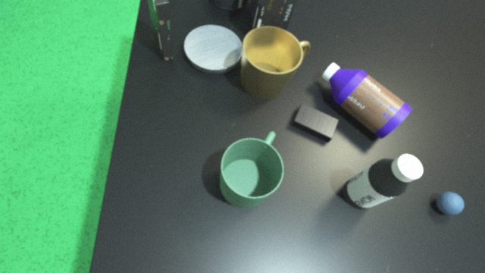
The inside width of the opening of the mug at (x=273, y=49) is 8.9 centimeters.
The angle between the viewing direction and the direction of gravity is 27 deg.
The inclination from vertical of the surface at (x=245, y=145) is 2 deg.
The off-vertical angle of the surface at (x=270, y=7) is 0 deg.
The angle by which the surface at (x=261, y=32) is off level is 86 deg.
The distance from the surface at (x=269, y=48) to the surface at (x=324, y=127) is 16.6 centimeters.
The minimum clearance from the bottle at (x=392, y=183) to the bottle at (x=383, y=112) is 7.2 centimeters.
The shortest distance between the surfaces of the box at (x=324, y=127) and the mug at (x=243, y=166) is 6.2 centimeters.
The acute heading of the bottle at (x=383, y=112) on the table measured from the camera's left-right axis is 44 deg.
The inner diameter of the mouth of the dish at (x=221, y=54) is 9.9 centimeters.
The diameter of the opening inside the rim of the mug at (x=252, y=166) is 7.7 centimeters.
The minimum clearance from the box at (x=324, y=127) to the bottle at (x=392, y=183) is 6.7 centimeters.
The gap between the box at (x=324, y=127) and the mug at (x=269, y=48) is 3.9 centimeters.
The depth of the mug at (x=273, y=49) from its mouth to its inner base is 7.5 centimeters.
